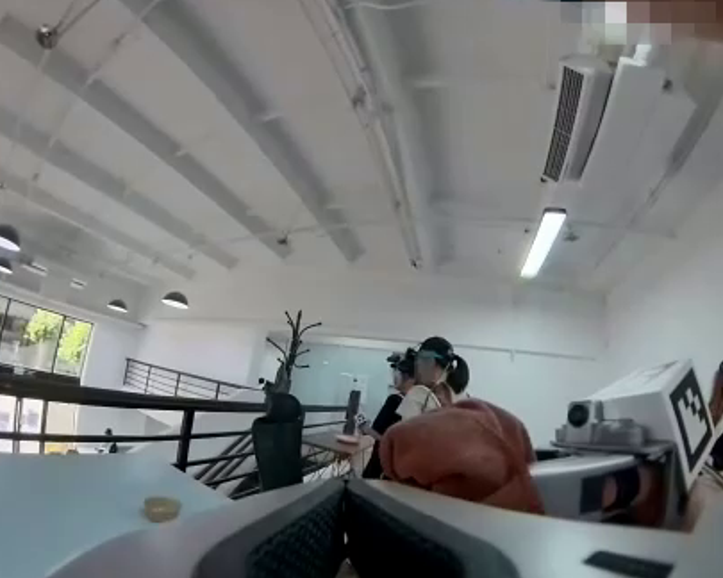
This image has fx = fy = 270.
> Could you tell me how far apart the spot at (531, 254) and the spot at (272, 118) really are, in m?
2.780 metres
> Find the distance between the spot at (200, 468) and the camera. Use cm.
241.4 centimetres
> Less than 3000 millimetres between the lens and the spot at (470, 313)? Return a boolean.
false
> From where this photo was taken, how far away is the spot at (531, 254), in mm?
2580 millimetres
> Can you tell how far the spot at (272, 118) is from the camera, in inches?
93.9 inches
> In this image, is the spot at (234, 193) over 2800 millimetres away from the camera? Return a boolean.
true
